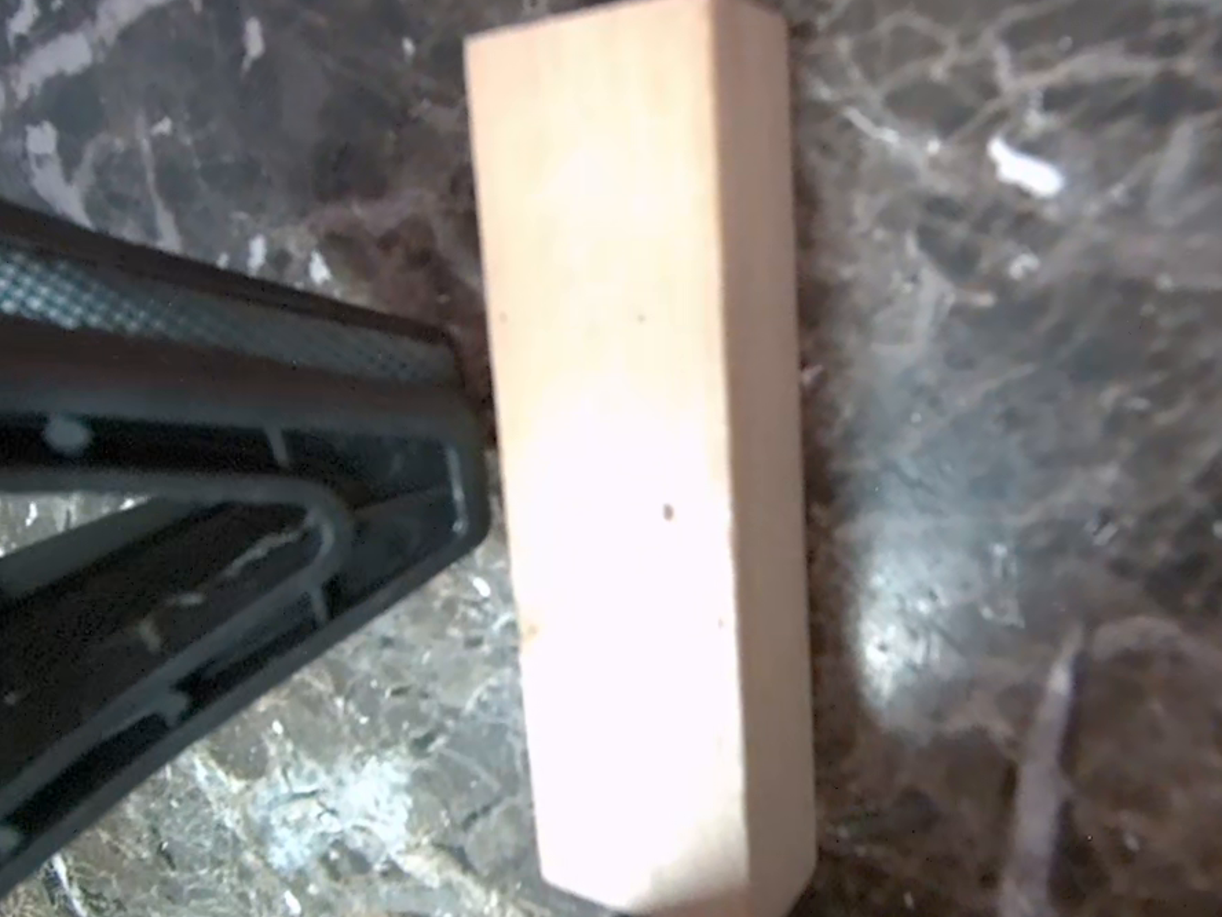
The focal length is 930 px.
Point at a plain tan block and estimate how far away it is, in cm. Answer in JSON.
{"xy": [630, 108], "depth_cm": 7.2}
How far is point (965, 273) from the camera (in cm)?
7.6
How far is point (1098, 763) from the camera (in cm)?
7.8
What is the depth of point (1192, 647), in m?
0.072
